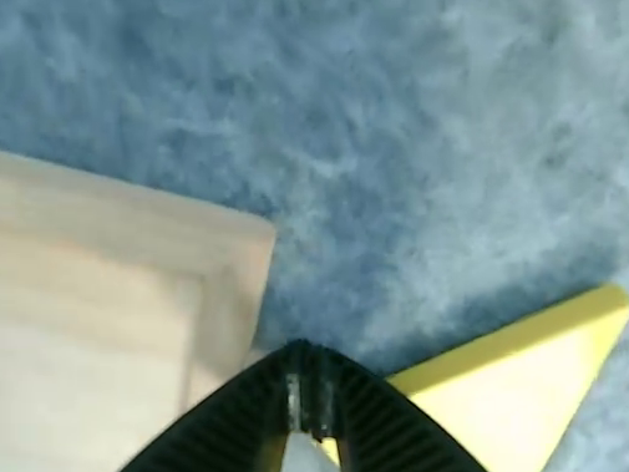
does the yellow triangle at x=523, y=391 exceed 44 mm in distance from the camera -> Yes.
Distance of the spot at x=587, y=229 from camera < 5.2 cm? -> No.
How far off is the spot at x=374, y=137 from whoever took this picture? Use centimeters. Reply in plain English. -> In camera coordinates, the spot at x=374, y=137 has a depth of 9.5 cm.
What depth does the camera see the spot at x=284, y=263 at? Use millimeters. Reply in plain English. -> The distance from the camera to the spot at x=284, y=263 is 109 mm.
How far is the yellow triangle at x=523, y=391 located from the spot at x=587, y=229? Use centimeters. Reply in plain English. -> The direct distance between the yellow triangle at x=523, y=391 and the spot at x=587, y=229 works out to 3.4 cm.
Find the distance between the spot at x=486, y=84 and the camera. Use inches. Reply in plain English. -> The spot at x=486, y=84 has a depth from the camera of 3.5 in.
